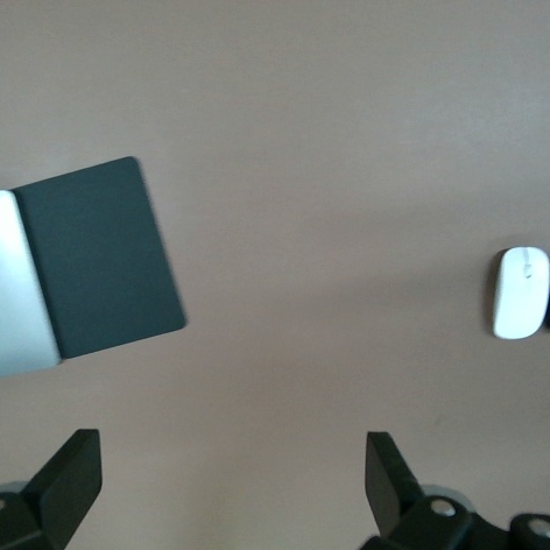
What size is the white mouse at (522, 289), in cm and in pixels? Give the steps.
Real span: about 11.1 cm
Edges: (519, 338), (525, 247)
Span in pixels = sqrt((525 - 519)^2 + (338 - 247)^2) = 91 px
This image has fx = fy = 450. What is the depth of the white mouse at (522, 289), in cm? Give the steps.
Distance = focal length * real span / span in pixels = 450 * 11.1 / 91 = 54.9 cm
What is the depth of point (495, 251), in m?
0.543
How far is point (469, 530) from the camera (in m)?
0.098
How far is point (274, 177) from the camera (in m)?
0.517
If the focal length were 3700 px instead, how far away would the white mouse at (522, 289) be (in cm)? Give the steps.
Distance = focal length * real span / span in pixels = 3700 * 11.1 / 91 = 451.3 cm
